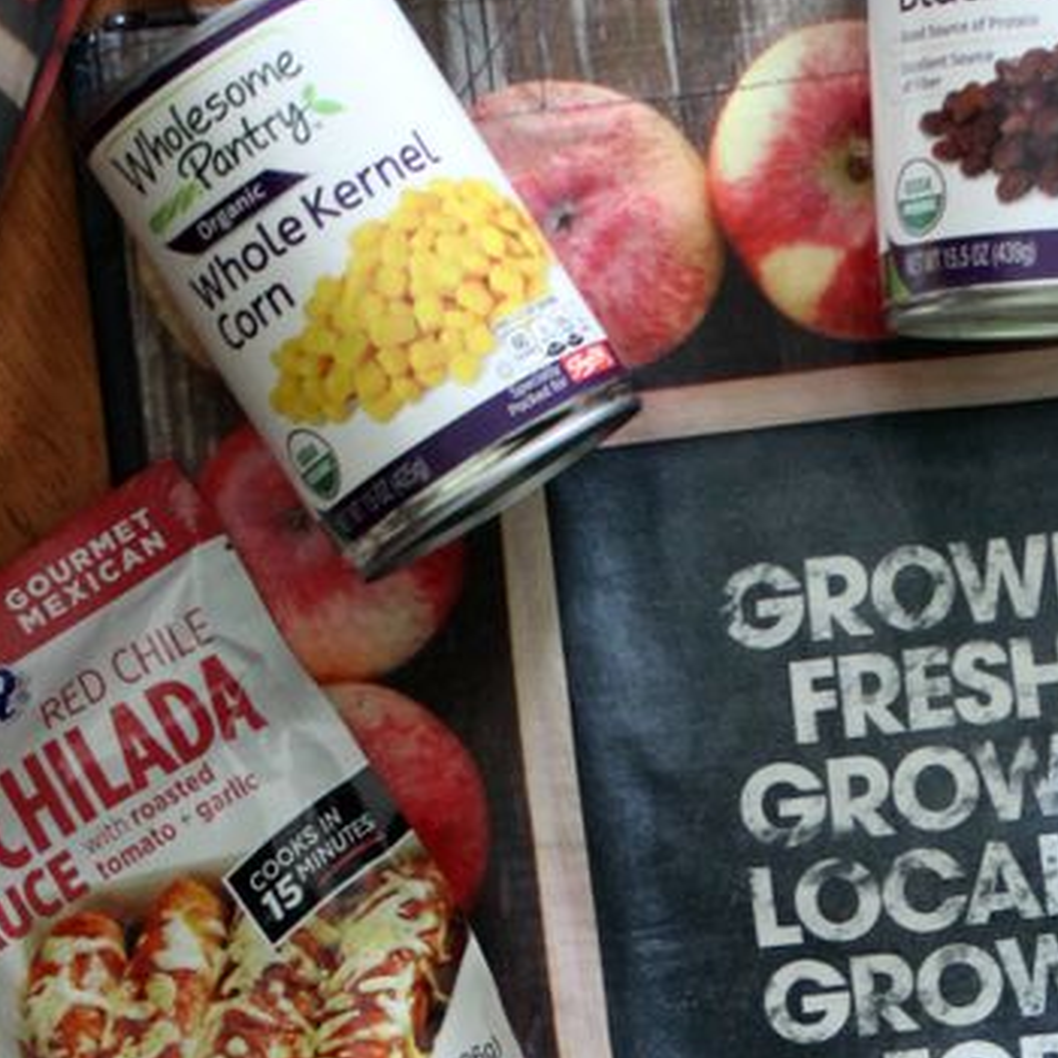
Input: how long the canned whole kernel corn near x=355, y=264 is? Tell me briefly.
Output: around 11.6 cm
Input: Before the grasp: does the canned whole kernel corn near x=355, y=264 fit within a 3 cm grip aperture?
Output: No.
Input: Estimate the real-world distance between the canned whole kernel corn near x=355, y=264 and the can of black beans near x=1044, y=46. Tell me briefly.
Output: I'd say 14.6 cm.
